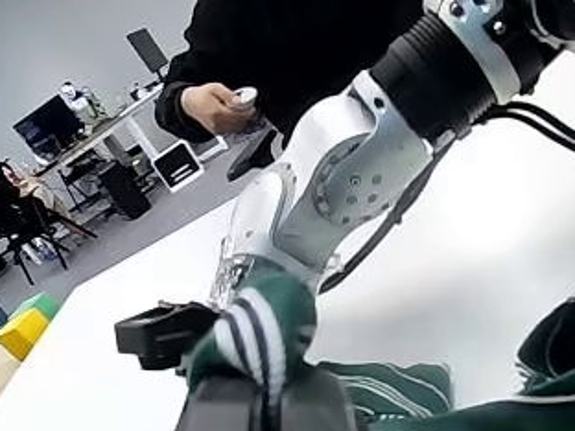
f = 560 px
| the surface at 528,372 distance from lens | 10.5 in |
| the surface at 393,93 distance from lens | 12.2 in |
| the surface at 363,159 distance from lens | 12.4 in |
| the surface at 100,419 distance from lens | 17.9 in |
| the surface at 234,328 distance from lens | 3.3 in |
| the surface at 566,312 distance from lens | 10.7 in |
